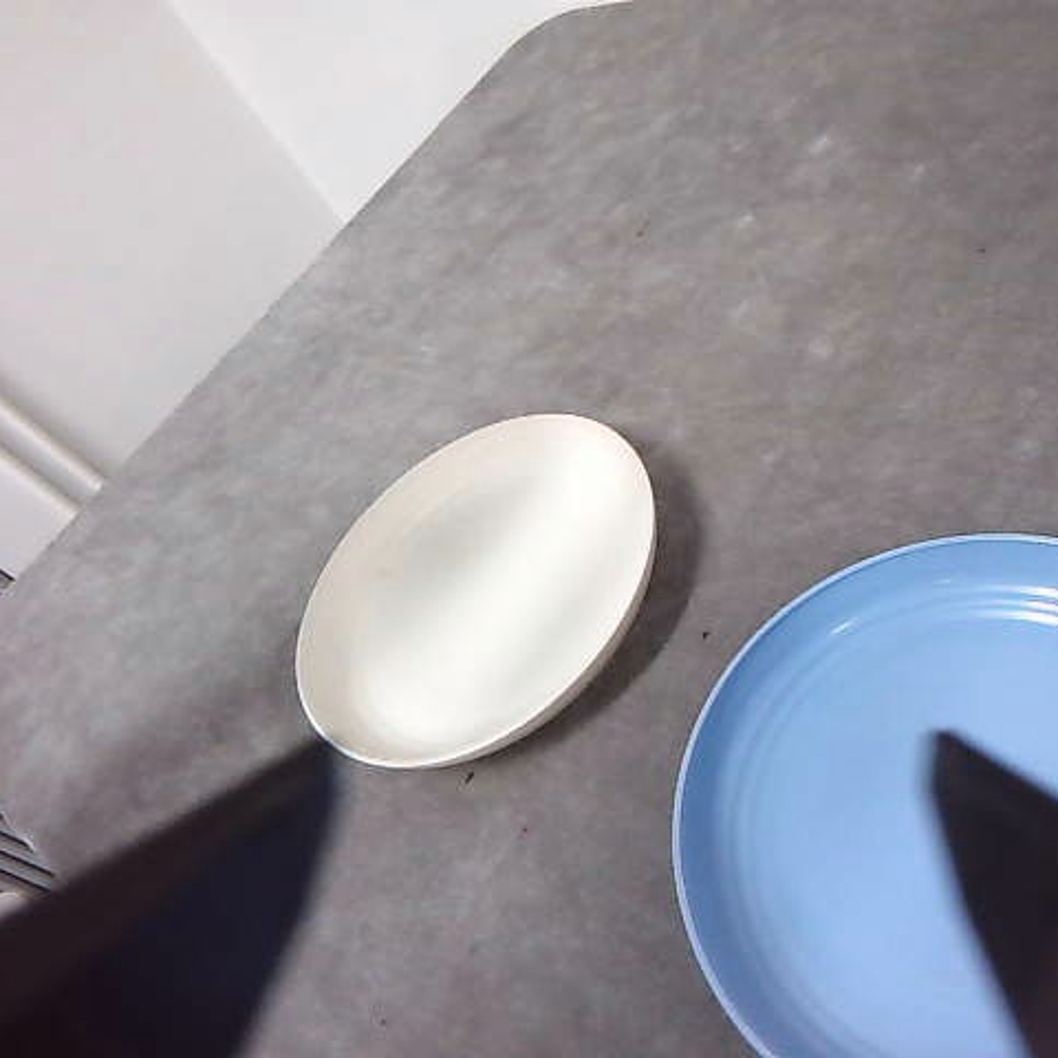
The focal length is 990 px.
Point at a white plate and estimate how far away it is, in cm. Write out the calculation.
Pixel: (486, 585)
Edge pixels: (332, 741), (626, 446)
Span in the image = √((626 − 332)² + (741 − 446)²) = 416 px
Real span ≈ 19.3 cm
Distance from the camera = focal length × real span / span in the image = 990 × 19.3 / 416 = 45.9 cm
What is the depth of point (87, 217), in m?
1.225
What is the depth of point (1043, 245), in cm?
47.4
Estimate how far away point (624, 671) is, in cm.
43.2
